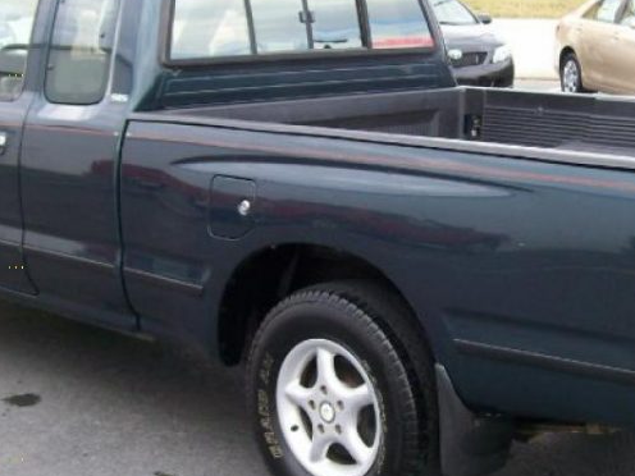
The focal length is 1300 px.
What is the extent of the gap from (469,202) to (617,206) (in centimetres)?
48

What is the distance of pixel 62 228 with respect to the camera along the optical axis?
513 cm

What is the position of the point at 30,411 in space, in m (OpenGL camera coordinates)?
(-1.22, -0.74, -5.56)

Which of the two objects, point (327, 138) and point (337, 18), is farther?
point (337, 18)

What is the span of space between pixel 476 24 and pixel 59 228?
12515mm

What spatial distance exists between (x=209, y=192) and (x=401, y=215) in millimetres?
848

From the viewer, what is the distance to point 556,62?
17879 mm

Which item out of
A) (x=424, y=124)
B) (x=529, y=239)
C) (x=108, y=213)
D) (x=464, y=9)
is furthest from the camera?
(x=464, y=9)

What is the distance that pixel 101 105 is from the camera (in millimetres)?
5002

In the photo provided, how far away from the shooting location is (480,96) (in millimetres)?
6011

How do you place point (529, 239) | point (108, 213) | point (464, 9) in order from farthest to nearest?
point (464, 9) → point (108, 213) → point (529, 239)

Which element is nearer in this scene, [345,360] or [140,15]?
[345,360]

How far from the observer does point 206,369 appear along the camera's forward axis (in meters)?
6.16

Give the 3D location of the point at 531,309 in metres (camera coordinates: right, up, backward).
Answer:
(0.60, -0.20, -3.65)

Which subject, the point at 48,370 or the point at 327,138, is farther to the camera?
the point at 48,370

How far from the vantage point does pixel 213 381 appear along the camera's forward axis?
5966mm

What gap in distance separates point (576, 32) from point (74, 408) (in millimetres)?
12506

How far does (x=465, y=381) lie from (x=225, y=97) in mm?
1864

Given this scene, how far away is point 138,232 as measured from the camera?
15.7ft

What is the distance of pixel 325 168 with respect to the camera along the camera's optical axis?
13.6 ft

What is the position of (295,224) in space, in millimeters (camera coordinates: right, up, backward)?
(-72, 43, -4220)

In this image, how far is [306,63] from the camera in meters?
5.55

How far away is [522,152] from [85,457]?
225cm
